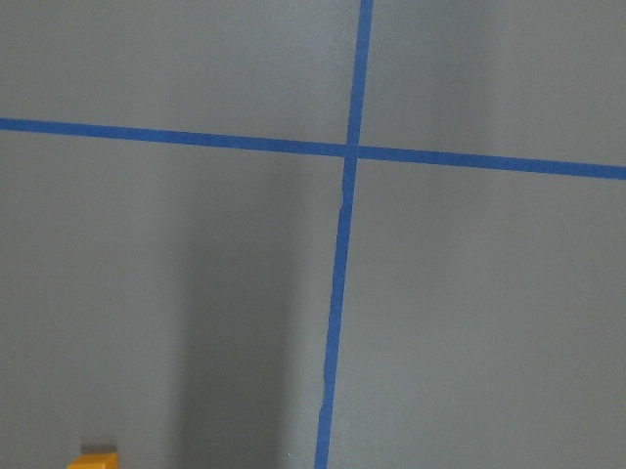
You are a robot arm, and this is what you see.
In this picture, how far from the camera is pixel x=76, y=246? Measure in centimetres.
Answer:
37.2 cm
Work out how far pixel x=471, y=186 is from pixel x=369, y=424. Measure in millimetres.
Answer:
203 mm
